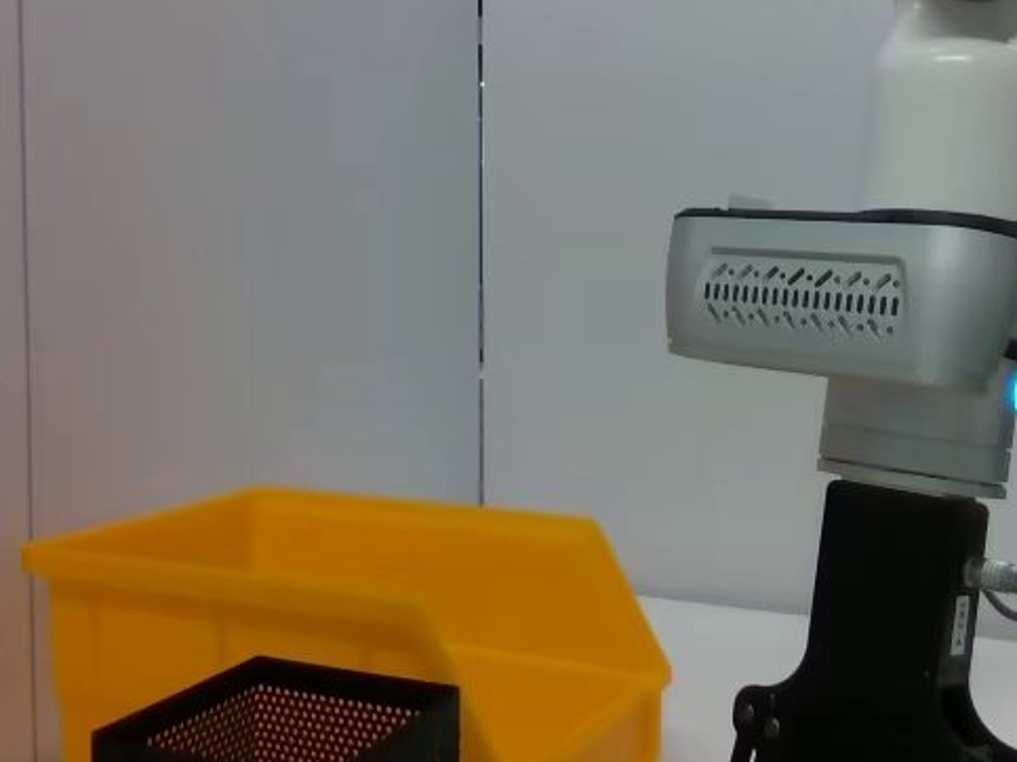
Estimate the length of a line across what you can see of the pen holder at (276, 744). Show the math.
True size: about 9.6 cm
Edges: (93, 736), (460, 736)
Size in pixels = 460 - 93 = 367 px
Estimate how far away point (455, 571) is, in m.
0.564
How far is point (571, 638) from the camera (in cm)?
54.2
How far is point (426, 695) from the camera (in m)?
0.369
